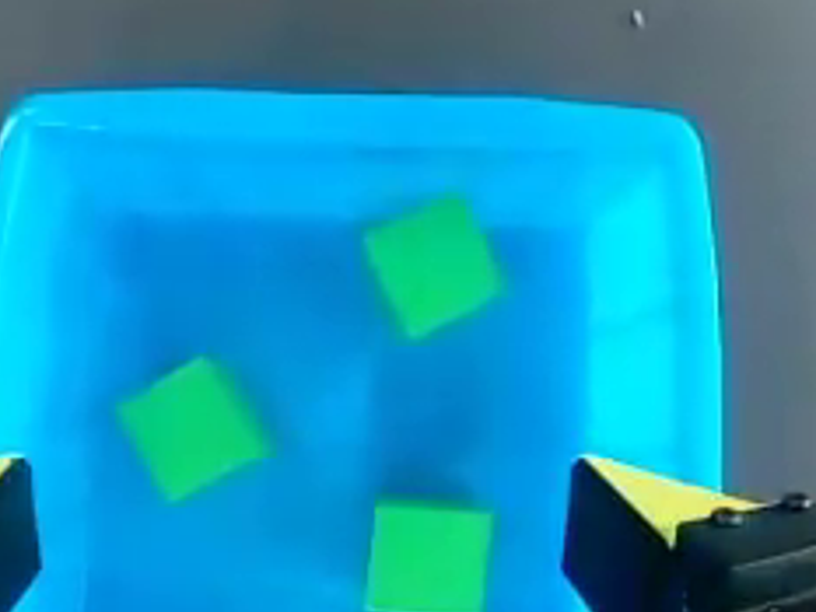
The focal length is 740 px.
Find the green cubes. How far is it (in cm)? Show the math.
Pixel: (194, 424)
Edge pixels: (167, 375), (220, 482)
Span in pixels = √((220 - 167)² + (482 - 375)²) = 119 px
Actual span ≈ 3.2 cm
Distance from the camera = focal length × actual span / span in pixels = 740 × 3.2 / 119 = 19.9 cm
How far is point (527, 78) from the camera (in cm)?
24.2
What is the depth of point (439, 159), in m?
0.173
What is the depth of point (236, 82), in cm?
24.8
